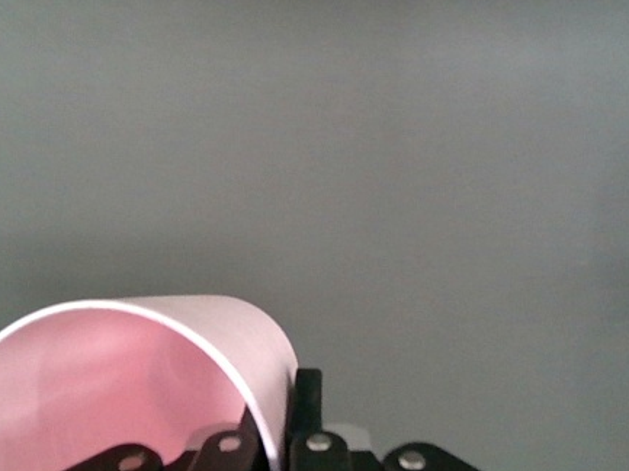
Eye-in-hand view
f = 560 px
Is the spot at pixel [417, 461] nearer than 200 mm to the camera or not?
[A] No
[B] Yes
[B]
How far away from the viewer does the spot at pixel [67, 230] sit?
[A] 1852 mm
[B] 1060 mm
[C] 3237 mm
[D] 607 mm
[D]
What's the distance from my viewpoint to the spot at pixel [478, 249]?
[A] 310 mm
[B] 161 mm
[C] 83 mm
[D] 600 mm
[D]
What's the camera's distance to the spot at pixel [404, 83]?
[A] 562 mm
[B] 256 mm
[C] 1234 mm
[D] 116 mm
[A]
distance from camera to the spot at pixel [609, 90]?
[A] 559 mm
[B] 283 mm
[A]
